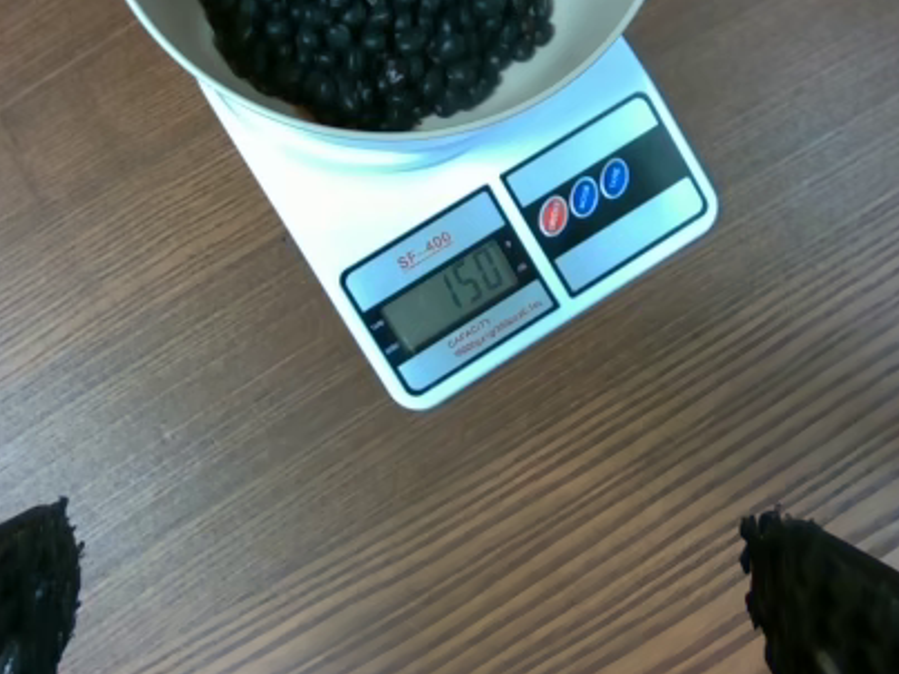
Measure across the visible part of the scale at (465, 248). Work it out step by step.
Real size ≈ 15.0 cm
Opposite edges: (307, 257), (634, 56)
Size in pixels = √((634 - 307)² + (257 - 56)²) = 384 px
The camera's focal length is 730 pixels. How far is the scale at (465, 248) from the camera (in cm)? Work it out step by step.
Distance = focal length · real size / size in pixels = 730 · 15.0 / 384 = 28.5 cm
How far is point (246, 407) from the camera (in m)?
0.289
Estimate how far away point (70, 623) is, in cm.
9.6
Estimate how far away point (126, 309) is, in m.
0.289
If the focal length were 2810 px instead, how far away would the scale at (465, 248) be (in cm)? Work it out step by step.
Distance = focal length · real size / size in pixels = 2810 · 15.0 / 384 = 109.8 cm
